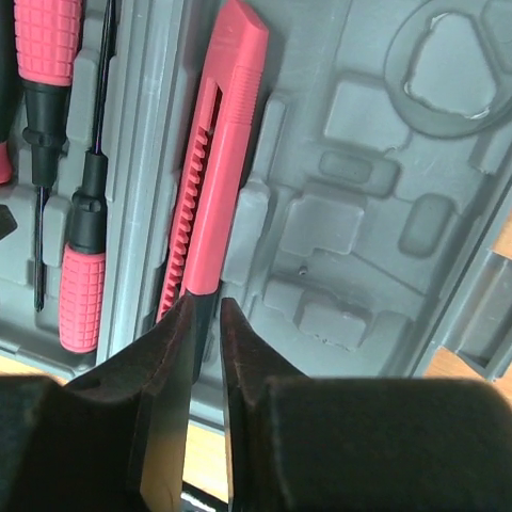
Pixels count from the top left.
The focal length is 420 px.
Would the part of the grey plastic tool case at (406, 116) be in the half of this photo touching the neighbouring image if the neighbour went on the left?
Answer:
no
Panning which way, right or left, would bring the grey plastic tool case at (406, 116) through the centre of the view before it exits?
Answer:
right
